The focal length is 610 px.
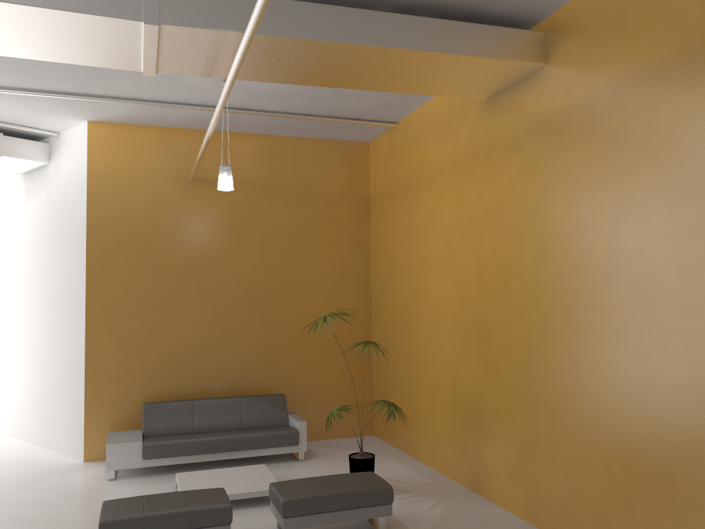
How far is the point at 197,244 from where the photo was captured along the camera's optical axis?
28.1 ft

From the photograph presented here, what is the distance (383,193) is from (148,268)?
11.4 feet

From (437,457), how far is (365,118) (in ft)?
14.6

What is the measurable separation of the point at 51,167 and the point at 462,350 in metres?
6.44

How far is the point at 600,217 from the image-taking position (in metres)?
4.73

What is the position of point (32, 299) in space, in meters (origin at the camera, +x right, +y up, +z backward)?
(-4.79, -0.53, -9.14)

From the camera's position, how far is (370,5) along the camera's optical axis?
5.08 m

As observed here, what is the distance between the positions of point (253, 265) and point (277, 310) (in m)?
0.74

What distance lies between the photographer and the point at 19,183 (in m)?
9.62

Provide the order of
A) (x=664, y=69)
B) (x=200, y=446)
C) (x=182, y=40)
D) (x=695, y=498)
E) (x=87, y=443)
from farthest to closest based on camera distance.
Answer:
(x=87, y=443) > (x=200, y=446) > (x=182, y=40) > (x=664, y=69) > (x=695, y=498)

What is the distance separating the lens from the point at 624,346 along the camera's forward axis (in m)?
4.48

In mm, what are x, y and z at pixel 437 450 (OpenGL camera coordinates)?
(1014, -2220, -7278)

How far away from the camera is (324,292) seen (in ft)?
30.0

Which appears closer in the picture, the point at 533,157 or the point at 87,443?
the point at 533,157

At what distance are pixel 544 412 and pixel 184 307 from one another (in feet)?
16.8

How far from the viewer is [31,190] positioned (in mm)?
9315

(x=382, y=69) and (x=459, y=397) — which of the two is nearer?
(x=382, y=69)

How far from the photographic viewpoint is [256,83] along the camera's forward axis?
271 inches

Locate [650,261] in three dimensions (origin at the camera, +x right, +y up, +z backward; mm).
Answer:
(2077, 22, -4258)

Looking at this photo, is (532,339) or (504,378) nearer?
(532,339)

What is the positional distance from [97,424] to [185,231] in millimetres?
2806

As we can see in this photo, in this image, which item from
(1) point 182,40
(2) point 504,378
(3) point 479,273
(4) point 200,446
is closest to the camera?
(1) point 182,40

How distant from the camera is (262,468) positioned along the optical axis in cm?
696
